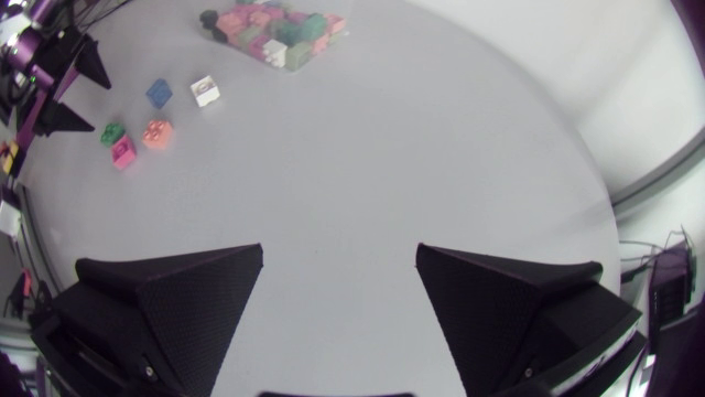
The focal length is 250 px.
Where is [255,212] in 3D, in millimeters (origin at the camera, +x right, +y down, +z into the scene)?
(-91, 27, 248)

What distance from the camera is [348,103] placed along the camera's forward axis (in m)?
0.321

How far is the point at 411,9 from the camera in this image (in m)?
0.482

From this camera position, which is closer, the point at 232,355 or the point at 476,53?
the point at 232,355

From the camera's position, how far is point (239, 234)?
237 millimetres

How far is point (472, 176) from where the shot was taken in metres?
0.302

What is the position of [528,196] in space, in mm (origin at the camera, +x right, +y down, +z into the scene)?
(282, 17, 305)

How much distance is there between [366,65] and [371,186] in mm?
206

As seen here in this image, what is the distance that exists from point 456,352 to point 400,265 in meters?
0.176

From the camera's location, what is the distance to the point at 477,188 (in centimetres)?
29.6

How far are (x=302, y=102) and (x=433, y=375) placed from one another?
0.364 m

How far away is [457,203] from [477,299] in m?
0.239

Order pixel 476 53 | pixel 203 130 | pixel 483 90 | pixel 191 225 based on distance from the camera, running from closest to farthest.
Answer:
pixel 191 225
pixel 203 130
pixel 483 90
pixel 476 53

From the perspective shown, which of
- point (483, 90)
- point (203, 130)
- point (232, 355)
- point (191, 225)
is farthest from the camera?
point (483, 90)

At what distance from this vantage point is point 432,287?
0.097 metres

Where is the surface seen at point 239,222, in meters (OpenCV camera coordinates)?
(-0.106, 0.037, 0.241)

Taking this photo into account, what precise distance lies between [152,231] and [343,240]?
217 mm

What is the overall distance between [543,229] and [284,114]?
41.0 centimetres

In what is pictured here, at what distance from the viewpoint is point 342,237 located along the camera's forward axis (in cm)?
25.0

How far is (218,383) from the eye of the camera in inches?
6.66

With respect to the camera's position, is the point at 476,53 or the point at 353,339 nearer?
the point at 353,339

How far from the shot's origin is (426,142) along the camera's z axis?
0.312m

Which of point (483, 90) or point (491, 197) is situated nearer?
point (491, 197)
